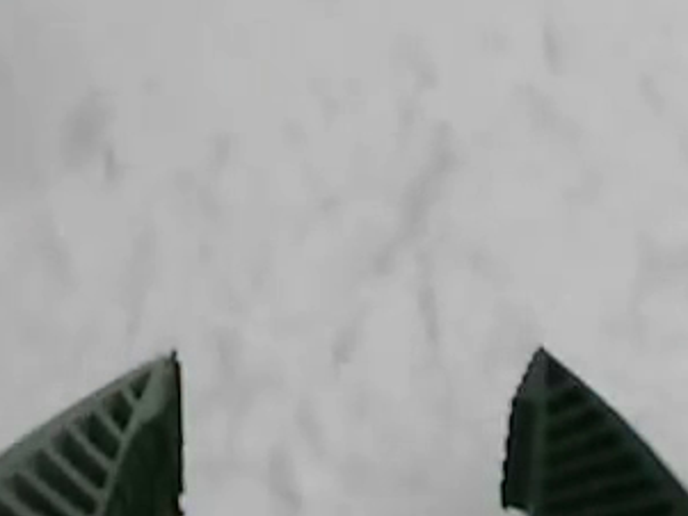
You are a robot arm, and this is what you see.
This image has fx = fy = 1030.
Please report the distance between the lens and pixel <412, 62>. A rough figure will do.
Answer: 22 centimetres
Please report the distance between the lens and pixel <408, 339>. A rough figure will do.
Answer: 23 centimetres
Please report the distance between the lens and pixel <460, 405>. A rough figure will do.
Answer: 24 centimetres
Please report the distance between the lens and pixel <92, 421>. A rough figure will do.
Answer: 11 centimetres
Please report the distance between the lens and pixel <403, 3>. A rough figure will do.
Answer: 22 centimetres
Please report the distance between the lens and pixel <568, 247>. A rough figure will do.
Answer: 24 centimetres
